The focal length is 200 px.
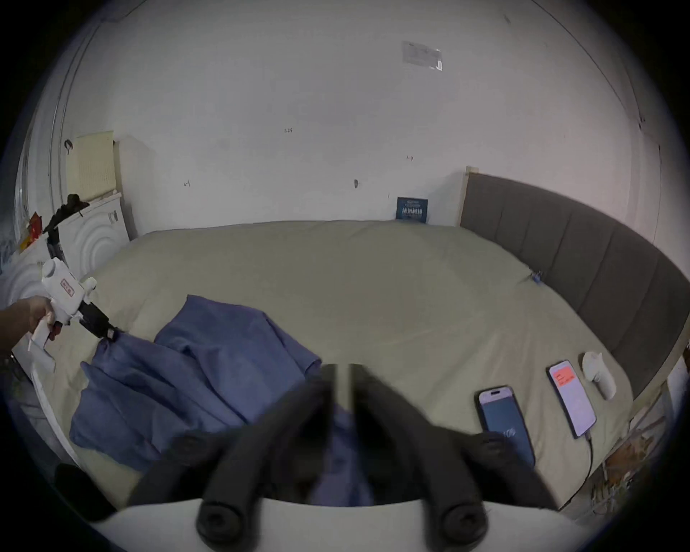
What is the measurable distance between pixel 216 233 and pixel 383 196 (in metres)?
0.86

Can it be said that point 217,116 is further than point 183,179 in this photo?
No

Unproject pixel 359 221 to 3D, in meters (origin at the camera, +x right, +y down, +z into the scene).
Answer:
(0.070, -0.268, 0.964)

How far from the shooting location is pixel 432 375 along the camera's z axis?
0.26m

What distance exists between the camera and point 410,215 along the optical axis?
3.431 ft

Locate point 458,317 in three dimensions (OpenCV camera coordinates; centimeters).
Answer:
(22.8, 8.2, 36.5)

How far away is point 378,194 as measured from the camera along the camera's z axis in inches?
38.98

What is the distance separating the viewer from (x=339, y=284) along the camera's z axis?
469 millimetres

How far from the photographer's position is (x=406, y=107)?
756mm

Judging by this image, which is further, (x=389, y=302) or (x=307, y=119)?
(x=307, y=119)

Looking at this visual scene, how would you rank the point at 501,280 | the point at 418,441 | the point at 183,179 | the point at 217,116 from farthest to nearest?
1. the point at 183,179
2. the point at 217,116
3. the point at 501,280
4. the point at 418,441

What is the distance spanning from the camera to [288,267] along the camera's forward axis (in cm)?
54.2

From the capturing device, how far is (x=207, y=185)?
2.934 feet

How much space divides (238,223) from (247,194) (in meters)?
0.17

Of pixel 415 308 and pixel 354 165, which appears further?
pixel 354 165

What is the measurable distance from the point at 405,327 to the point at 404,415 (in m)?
0.31

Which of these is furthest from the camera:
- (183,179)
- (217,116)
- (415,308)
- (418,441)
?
(183,179)

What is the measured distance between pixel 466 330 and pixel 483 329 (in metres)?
0.04

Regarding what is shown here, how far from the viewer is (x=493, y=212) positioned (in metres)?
0.68

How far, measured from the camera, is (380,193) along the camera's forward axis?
0.99 m

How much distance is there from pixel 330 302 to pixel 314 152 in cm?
80.8

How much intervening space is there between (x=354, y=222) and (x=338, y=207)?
0.15 m

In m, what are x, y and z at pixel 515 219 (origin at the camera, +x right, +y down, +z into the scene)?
(0.620, -0.210, 0.555)
